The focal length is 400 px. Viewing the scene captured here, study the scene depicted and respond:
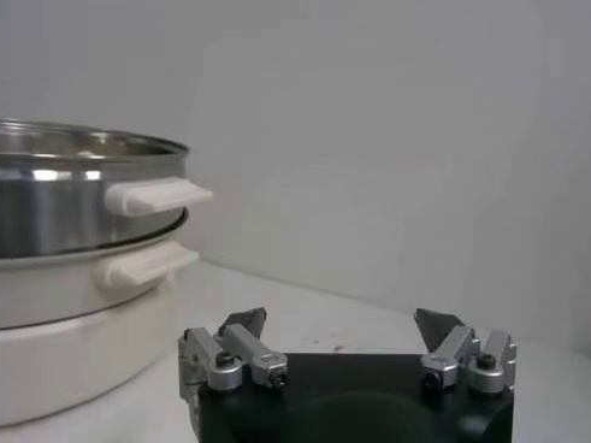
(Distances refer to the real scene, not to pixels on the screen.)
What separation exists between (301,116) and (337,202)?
0.471 ft

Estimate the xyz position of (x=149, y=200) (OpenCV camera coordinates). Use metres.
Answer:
(-0.109, -0.016, 0.305)

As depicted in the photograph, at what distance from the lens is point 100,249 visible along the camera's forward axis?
31.2 cm

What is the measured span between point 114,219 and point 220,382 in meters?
0.217

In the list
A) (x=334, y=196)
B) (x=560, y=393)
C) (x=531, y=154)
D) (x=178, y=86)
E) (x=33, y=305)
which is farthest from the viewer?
(x=178, y=86)

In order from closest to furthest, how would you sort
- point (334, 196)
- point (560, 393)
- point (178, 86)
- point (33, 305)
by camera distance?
point (33, 305)
point (560, 393)
point (334, 196)
point (178, 86)

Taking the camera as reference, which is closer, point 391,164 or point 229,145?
point 391,164

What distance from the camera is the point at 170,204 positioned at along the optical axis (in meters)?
0.315

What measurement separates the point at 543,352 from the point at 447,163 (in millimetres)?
298

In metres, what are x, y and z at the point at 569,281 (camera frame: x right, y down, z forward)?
(0.380, 0.082, 0.516)

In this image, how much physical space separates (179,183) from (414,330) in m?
0.382

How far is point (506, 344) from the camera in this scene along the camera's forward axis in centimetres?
16.1

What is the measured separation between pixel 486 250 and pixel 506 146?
148 mm

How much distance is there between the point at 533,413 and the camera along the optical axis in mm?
398

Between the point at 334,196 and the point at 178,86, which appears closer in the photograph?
the point at 334,196

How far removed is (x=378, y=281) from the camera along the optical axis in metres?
0.608

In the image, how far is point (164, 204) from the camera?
30.8 centimetres

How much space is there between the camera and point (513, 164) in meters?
0.512

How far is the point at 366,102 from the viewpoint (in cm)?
56.5

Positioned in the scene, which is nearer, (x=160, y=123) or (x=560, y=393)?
(x=560, y=393)

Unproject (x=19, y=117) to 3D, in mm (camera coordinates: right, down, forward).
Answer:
(-534, -202, 801)

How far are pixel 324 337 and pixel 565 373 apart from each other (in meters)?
0.313

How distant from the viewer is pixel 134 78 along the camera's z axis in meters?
0.701
